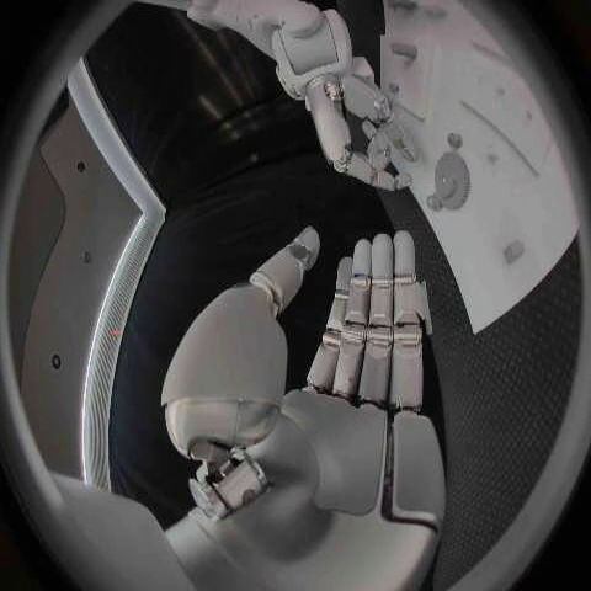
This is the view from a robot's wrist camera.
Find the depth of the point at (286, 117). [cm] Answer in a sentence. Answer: The point at (286, 117) sits about 93.1 cm away.
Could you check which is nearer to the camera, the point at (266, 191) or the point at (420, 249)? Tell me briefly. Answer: The point at (420, 249), I think.
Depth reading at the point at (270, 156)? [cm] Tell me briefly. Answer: Close to 117.3 cm.
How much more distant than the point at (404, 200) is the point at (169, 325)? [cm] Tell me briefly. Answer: Approximately 50.5 cm.
